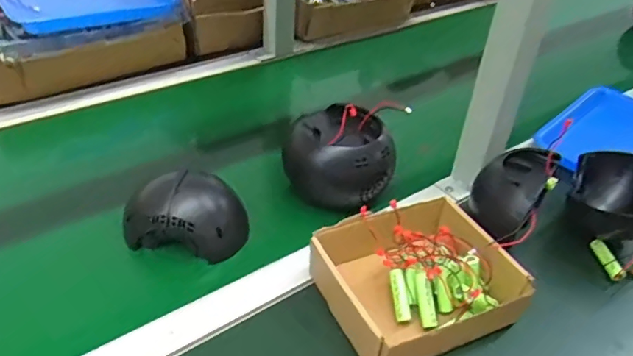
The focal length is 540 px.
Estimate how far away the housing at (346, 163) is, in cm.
62.8
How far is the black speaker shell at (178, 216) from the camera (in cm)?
56.6
